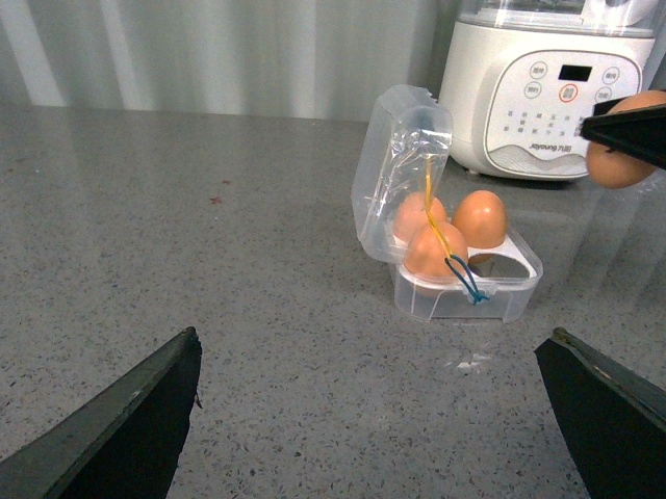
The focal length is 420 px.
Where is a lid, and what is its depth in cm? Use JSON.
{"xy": [410, 130], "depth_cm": 21.7}
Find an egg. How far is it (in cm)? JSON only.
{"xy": [614, 171], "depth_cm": 22.8}
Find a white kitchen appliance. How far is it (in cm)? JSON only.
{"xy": [531, 64], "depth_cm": 41.5}
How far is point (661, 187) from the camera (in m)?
0.53
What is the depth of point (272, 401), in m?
0.22
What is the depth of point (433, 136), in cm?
21.5
